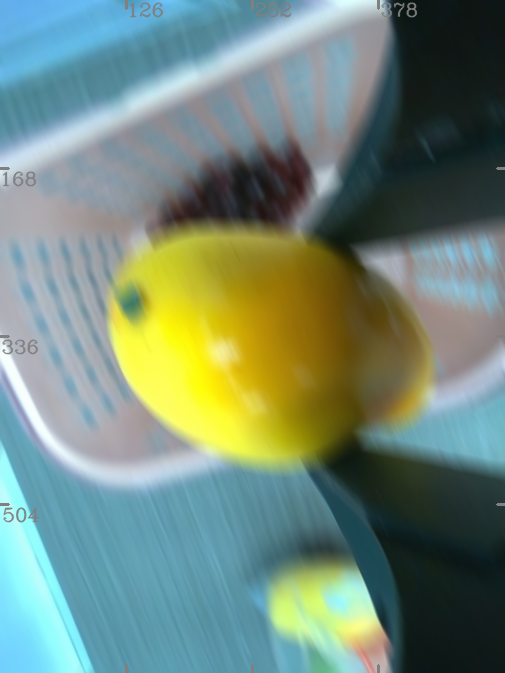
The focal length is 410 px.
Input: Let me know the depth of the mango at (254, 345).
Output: About 9.3 centimetres
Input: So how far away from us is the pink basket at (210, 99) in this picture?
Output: About 21.9 centimetres
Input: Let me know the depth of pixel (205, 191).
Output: About 31.7 centimetres
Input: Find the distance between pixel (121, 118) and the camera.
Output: About 21.0 centimetres
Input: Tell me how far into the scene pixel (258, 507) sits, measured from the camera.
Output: About 43.6 centimetres
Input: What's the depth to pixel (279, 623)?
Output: About 36.6 centimetres
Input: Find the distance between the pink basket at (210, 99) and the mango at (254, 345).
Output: About 18.2 centimetres
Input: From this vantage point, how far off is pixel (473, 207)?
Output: About 9.8 centimetres
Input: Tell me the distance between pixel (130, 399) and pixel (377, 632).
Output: About 25.8 centimetres
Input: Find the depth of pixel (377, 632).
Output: About 31.2 centimetres
